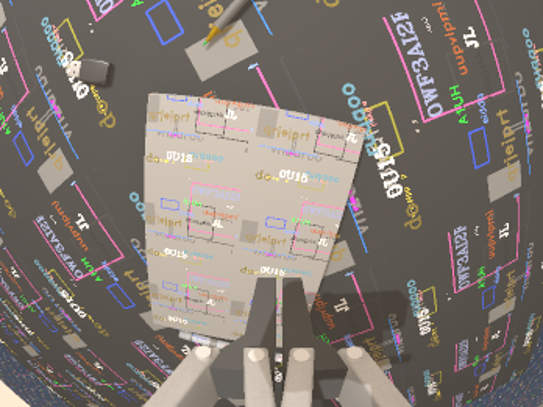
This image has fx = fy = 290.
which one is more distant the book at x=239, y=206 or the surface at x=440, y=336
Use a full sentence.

Between the book at x=239, y=206 and the surface at x=440, y=336, the one lying at greater depth is the surface at x=440, y=336.

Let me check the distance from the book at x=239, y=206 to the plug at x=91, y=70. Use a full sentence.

The book at x=239, y=206 and the plug at x=91, y=70 are 14.9 centimeters apart.

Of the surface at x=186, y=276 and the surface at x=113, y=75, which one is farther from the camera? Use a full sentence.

Comparing how far the surface at x=113, y=75 and the surface at x=186, y=276 are from the camera, the farther is the surface at x=186, y=276.

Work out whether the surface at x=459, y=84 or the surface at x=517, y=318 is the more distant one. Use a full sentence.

Comparing the surface at x=459, y=84 with the surface at x=517, y=318, the object at greater depth is the surface at x=517, y=318.

